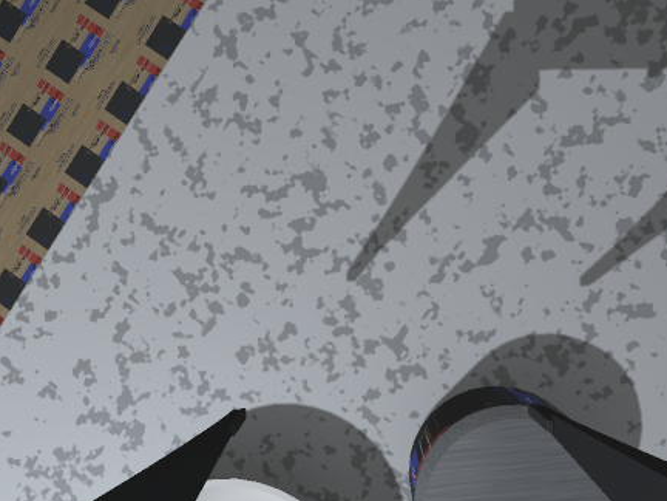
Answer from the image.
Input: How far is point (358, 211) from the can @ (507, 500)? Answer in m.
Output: 0.142m
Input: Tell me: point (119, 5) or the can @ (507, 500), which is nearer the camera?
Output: The can @ (507, 500)
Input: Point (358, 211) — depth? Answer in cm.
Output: 20.4cm
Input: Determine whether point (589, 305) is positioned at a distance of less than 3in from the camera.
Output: No
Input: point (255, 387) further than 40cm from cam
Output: No
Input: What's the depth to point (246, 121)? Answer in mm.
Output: 211mm
